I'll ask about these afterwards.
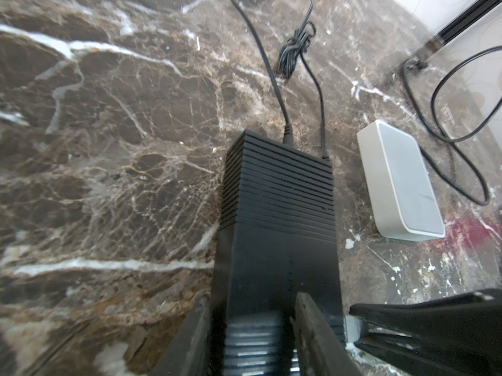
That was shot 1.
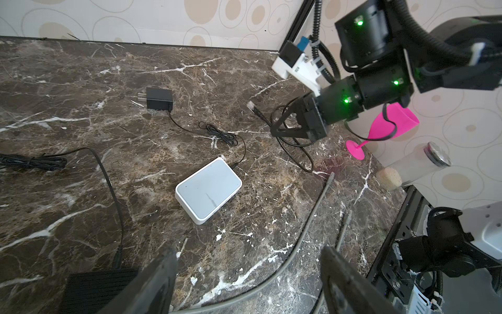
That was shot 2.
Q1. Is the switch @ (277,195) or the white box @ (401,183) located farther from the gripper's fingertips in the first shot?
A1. The white box

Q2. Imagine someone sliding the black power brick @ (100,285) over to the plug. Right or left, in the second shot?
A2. Right

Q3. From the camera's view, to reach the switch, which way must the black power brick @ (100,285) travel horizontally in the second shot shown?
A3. Right

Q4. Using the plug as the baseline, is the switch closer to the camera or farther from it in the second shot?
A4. Closer

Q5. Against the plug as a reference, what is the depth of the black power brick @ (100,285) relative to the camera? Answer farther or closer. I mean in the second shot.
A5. Closer

